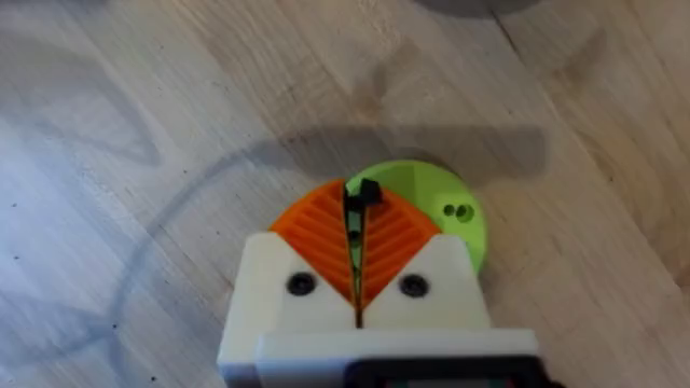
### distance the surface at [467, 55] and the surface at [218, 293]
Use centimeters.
Approximately 20.3cm

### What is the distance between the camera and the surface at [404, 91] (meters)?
Approximately 0.231m

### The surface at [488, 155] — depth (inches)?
Approximately 9.3in

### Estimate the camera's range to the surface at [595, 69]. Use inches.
Approximately 9.3in

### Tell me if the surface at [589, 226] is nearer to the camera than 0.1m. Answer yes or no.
No

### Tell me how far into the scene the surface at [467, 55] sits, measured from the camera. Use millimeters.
Approximately 232mm

